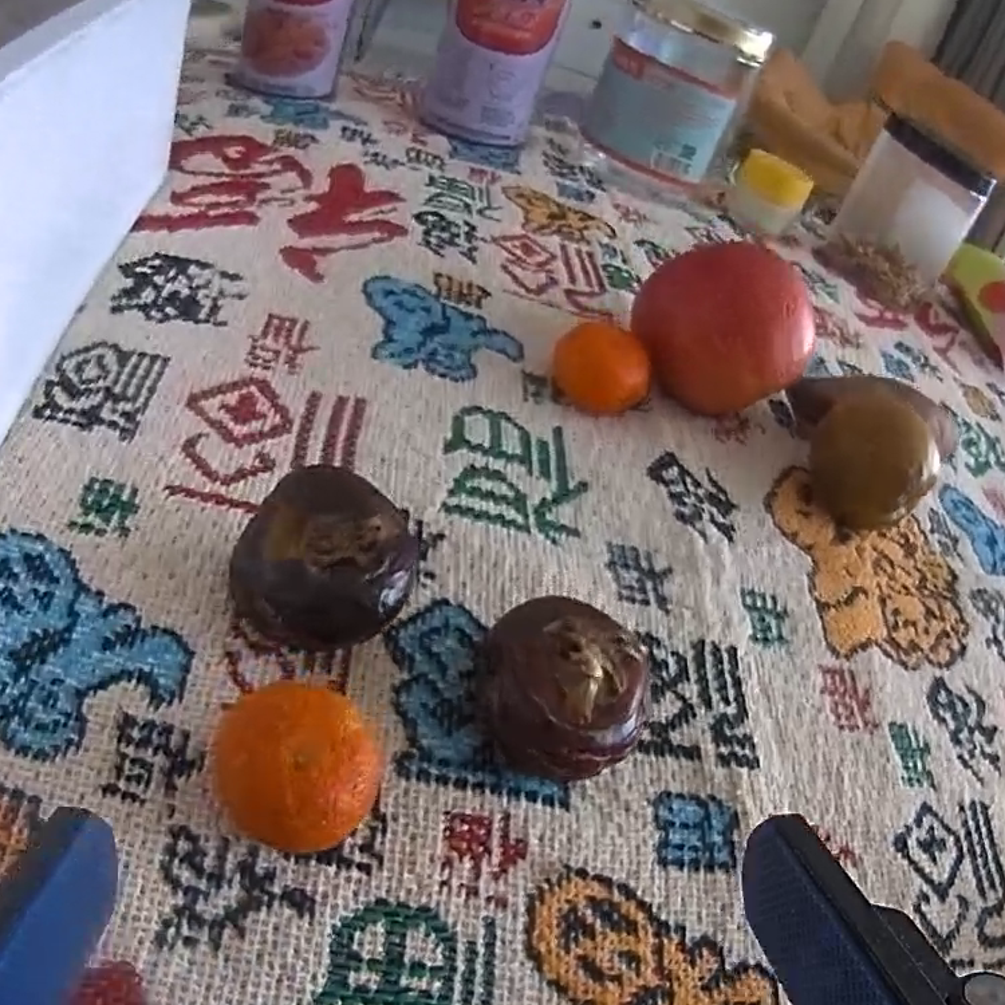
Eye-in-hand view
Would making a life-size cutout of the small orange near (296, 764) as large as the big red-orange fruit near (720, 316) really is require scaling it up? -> yes
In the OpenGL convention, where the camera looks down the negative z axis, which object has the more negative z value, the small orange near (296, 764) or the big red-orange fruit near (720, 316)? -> the big red-orange fruit
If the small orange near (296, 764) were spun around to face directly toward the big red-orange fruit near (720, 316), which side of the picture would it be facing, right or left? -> right
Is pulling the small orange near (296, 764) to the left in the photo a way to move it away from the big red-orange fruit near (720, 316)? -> yes
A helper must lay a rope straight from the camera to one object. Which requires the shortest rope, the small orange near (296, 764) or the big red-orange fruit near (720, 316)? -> the small orange
